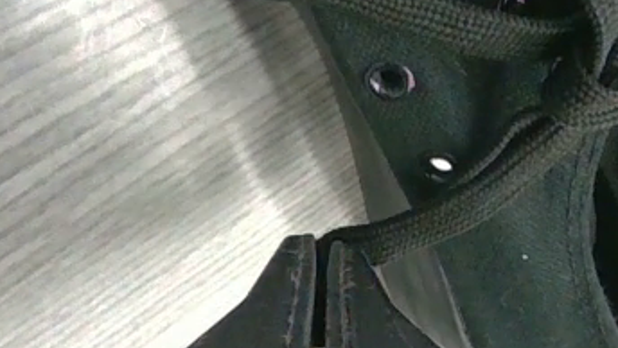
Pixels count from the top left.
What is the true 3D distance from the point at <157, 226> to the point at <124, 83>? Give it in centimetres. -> 3.2 centimetres
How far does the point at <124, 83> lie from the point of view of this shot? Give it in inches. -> 5.8 inches
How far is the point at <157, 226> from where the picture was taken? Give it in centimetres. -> 16.1 centimetres
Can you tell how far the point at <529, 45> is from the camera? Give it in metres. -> 0.129 metres
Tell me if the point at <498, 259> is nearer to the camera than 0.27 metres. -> Yes
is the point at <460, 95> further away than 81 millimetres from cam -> Yes
